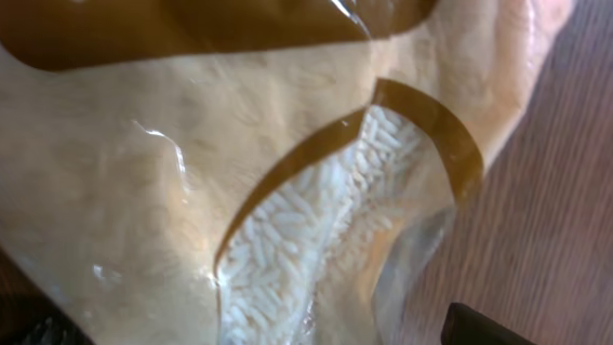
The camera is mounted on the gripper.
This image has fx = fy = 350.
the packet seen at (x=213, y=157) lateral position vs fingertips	Left: 0.8 centimeters
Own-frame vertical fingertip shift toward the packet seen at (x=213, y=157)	Up
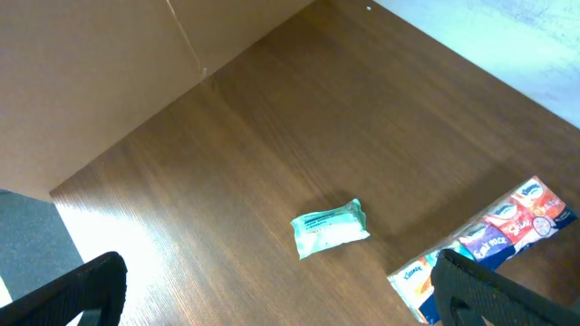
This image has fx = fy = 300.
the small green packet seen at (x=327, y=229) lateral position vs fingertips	Right: 5.6 centimeters
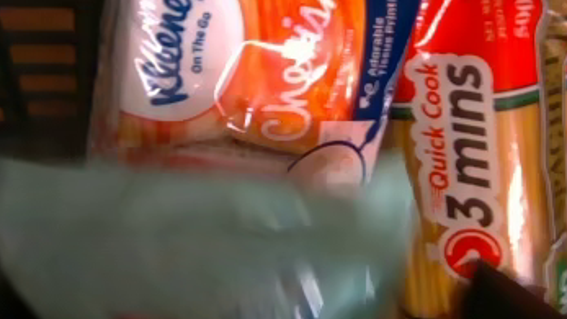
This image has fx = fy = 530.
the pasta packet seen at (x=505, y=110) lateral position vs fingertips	Right: 7.1 centimeters
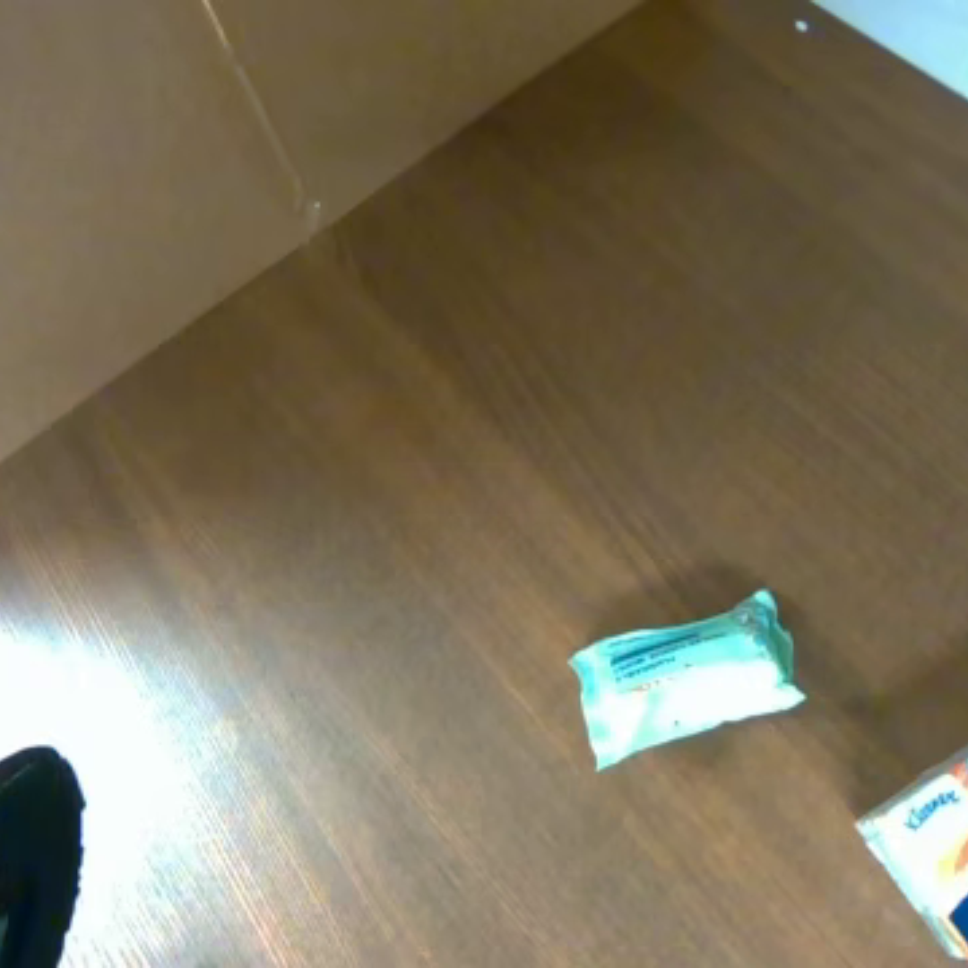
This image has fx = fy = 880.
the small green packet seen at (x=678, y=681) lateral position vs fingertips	Right: 5.6 centimeters
